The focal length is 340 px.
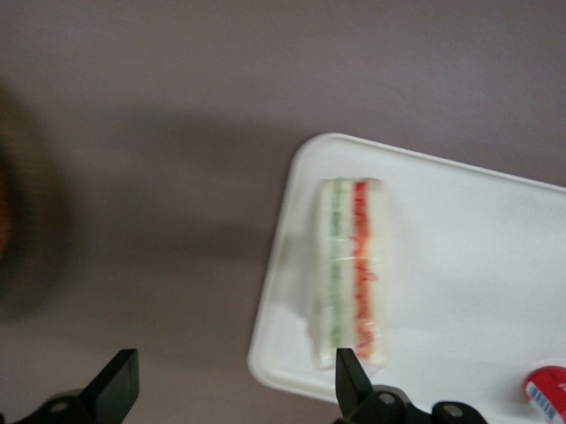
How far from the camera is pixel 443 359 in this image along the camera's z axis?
33.6 centimetres

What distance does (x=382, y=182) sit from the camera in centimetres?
29.5

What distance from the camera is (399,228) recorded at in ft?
0.997

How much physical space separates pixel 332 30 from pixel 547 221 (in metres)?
0.241

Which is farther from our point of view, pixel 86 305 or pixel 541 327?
pixel 86 305

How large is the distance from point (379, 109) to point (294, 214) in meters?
0.114

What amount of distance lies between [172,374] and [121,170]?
0.731 feet

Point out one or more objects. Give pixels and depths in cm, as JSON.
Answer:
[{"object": "tray", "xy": [460, 291], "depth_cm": 31.6}]

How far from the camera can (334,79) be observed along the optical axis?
10.86 inches

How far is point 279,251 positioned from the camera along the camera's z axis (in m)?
0.319

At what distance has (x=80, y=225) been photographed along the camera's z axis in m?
0.331

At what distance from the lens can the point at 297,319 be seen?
0.337 m

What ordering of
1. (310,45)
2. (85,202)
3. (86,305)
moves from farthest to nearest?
(86,305) → (85,202) → (310,45)

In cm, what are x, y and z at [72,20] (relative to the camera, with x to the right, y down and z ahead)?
(-17.6, -16.2, 28.1)

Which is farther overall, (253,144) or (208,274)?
(208,274)

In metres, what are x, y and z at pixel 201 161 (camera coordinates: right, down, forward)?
(-0.075, -0.049, 0.303)

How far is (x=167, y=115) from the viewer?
0.968 ft

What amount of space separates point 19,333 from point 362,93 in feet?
1.410
